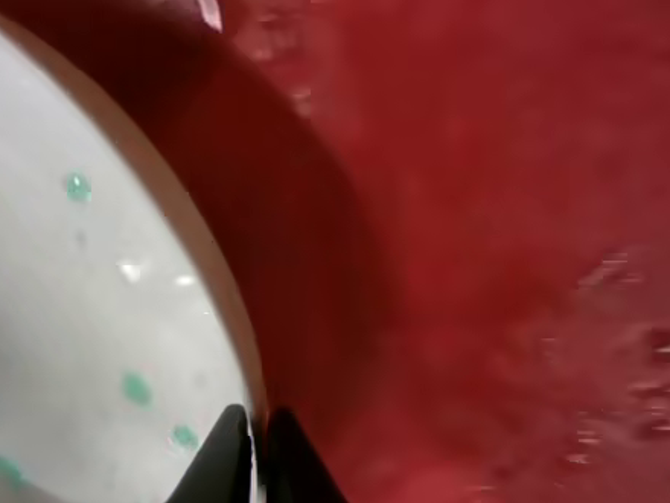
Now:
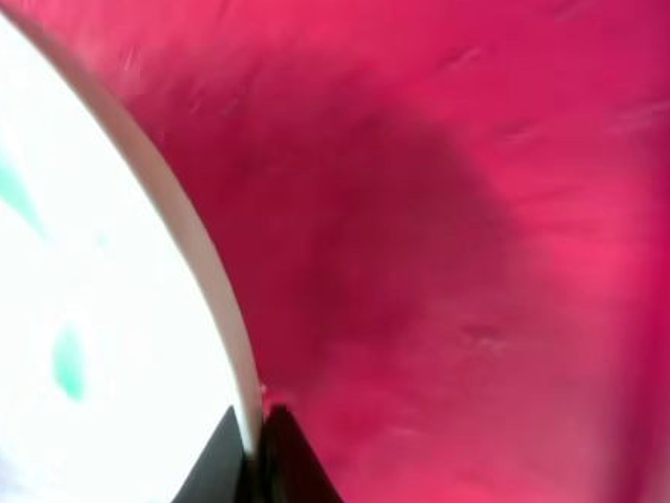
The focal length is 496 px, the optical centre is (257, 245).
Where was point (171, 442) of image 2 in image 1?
out of view
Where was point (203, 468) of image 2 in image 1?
on the gripper
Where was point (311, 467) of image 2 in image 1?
on the gripper
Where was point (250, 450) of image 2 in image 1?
on the gripper
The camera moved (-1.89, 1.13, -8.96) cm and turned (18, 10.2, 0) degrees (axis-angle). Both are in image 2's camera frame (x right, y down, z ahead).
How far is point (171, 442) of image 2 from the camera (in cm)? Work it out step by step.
In image 1: out of view, so can't triangulate
Depth ≈ 11.2 cm
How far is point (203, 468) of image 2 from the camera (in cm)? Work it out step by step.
In image 1: it moves with the camera, so can't triangulate
Depth ≈ 6.7 cm
